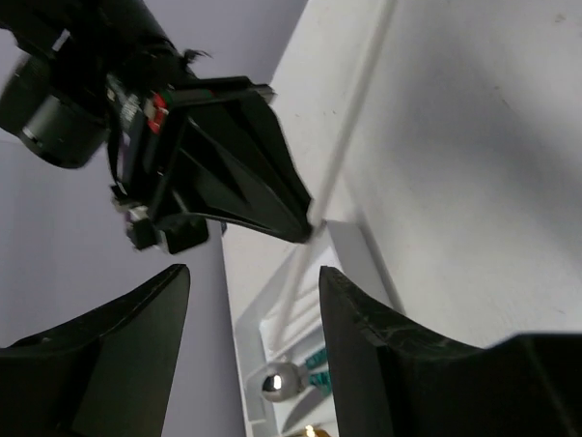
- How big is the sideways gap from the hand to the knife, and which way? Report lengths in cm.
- 6.1 centimetres right.
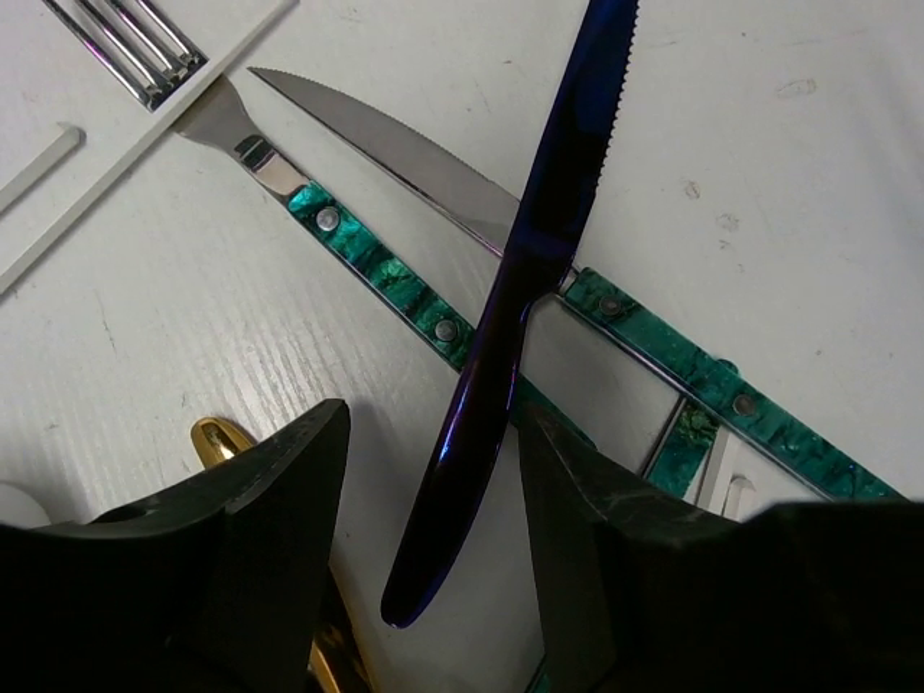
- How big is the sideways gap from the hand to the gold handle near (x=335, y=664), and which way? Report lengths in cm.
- 2.6 centimetres left.
